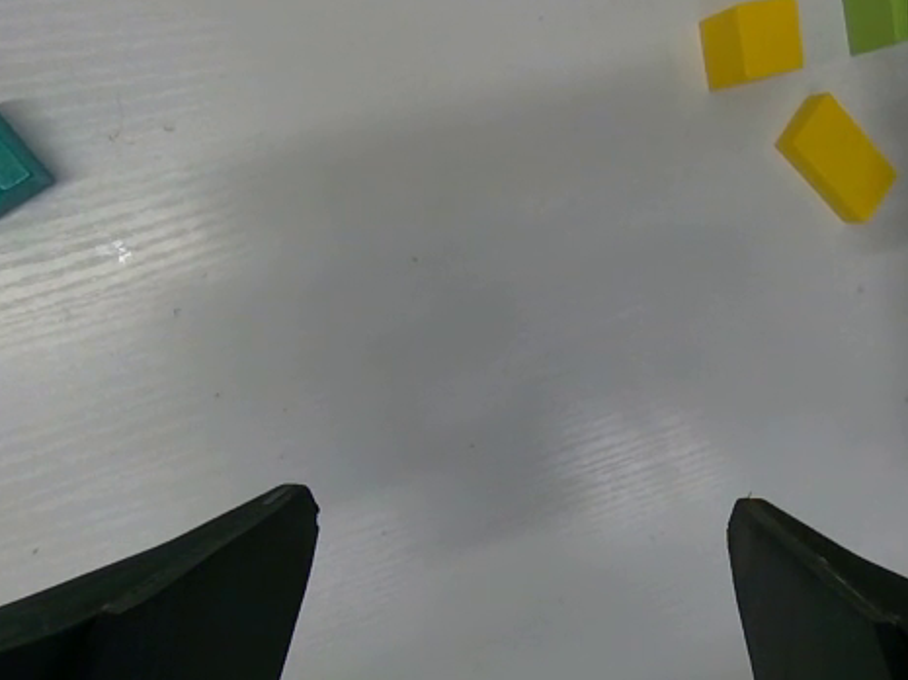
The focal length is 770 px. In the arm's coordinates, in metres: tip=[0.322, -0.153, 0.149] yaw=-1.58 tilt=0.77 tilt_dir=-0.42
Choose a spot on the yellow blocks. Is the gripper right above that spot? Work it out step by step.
Yellow blocks: at (752, 38)
Spot straight below the gripper: (394, 399)
Gap right in the picture: about 0.123 m
Gap up in the picture: about 0.127 m
Picture right, in the arm's axes = (cos(yaw), sin(yaw)) = (cos(-1.58), sin(-1.58)) = (-0.009, -1.000)
Picture up, in the arm's axes = (-sin(yaw), cos(yaw)) = (1.000, -0.009)
Move = gap right * picture right + gap up * picture up = 0.123 * (-0.009, -1.000) + 0.127 * (1.000, -0.009) = (0.126, -0.124) m
Target = tip + move = (0.322, -0.153) + (0.126, -0.124) = (0.448, -0.277) m
Distance to move = sqrt(0.126^2 + (-0.124)^2) = 0.177 m
Lined up (within 0.02 m)? 0.177 >= 0.02, so no
